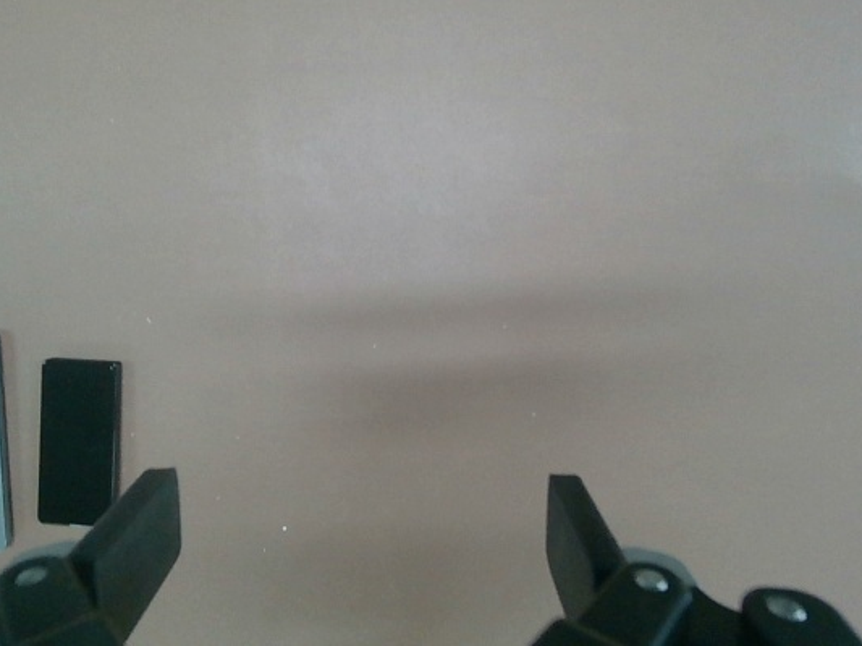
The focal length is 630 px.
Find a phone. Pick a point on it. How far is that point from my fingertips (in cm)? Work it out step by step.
Where the fingertips would meet: pixel (370, 488), depth ≈ 16.4 cm
Phone: pixel (78, 475), depth ≈ 58.2 cm
Ahead = object depth - fingertip depth = 58.2 - 16.4 = 41.8 cm
Right of the fingertips ≈ -30.2 cm
Down from the fingertips ≈ 14.2 cm
Total distance = sqrt(ahead^2 + right^2 + down^2) = sqrt(41.8^2 + (-30.2)^2 + 14.2^2) = 53.5 cm
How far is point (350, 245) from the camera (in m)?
0.570
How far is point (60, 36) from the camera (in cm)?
56.0
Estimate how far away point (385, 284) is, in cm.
57.1
